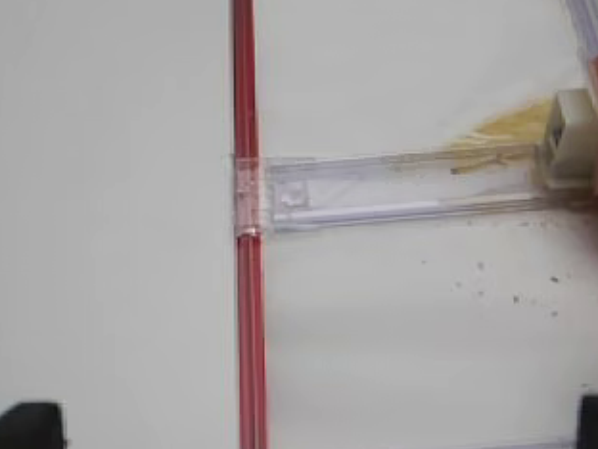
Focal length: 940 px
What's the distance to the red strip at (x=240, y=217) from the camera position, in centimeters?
Around 40.3 centimeters.

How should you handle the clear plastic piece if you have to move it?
Gently, without bending it

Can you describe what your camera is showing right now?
A clear plastic piece reaches across a white surface from a red strip to a small off-white block, with a yellowish-brown stain and dark specks nearby.

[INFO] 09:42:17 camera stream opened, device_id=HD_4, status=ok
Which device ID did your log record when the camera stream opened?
HD_4

